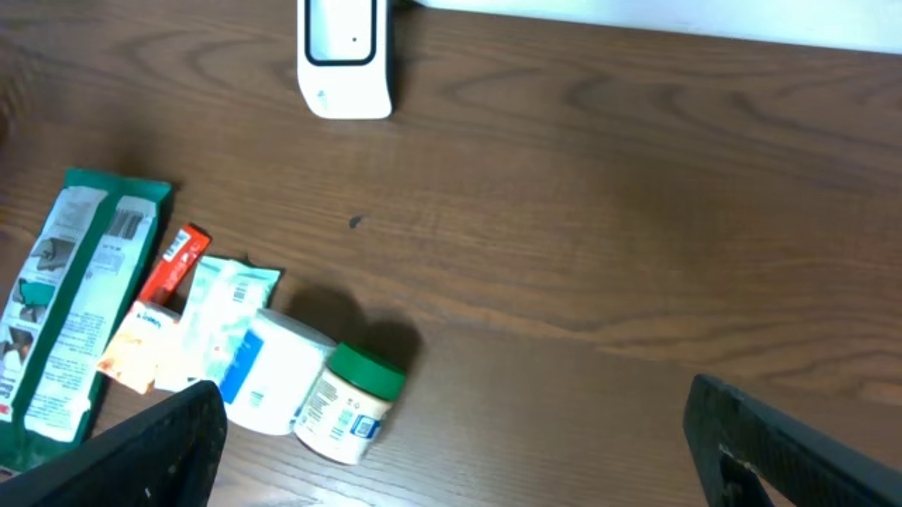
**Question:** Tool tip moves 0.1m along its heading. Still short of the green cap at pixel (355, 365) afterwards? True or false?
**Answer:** true

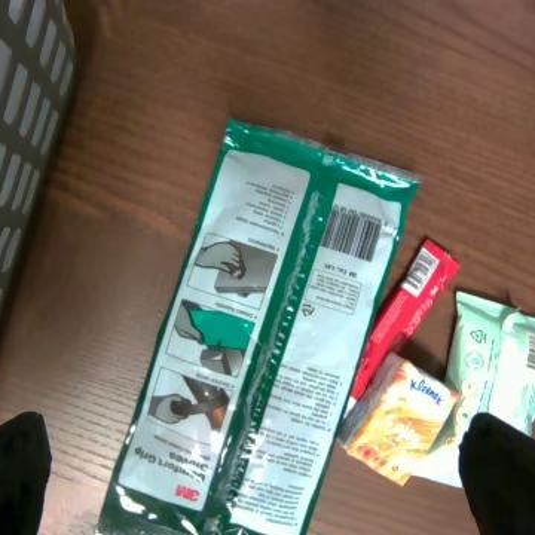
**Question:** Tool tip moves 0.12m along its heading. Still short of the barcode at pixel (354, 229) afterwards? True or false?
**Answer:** true

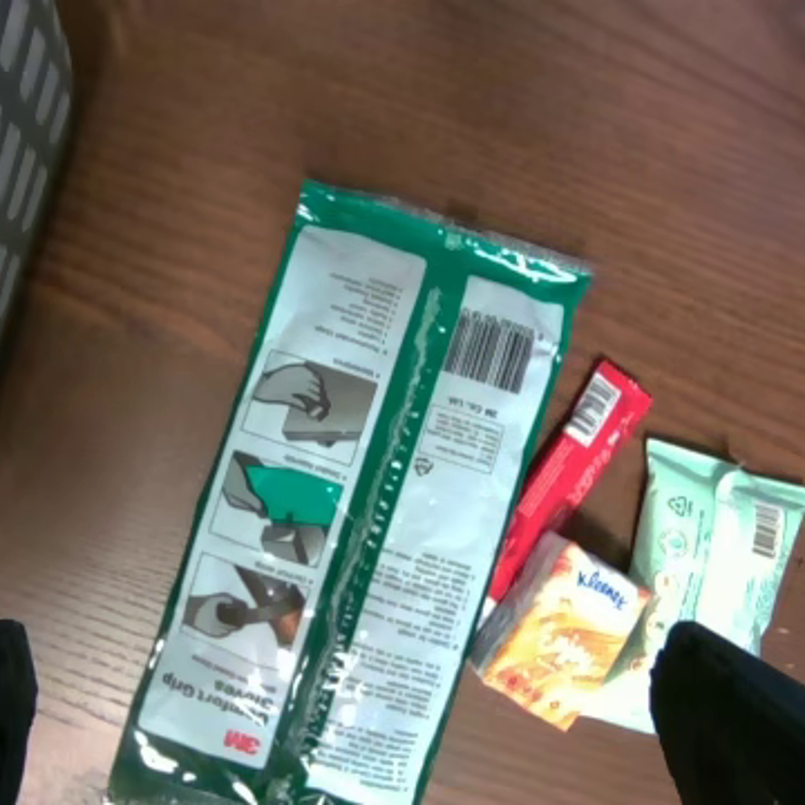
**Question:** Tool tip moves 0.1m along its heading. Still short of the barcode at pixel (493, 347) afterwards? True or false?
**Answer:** true

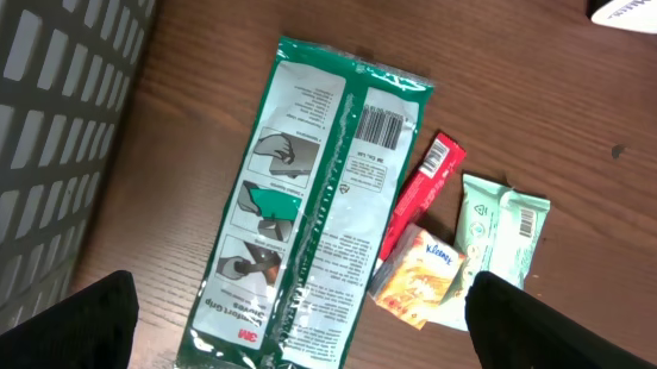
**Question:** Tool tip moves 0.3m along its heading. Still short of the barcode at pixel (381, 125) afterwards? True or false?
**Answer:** false

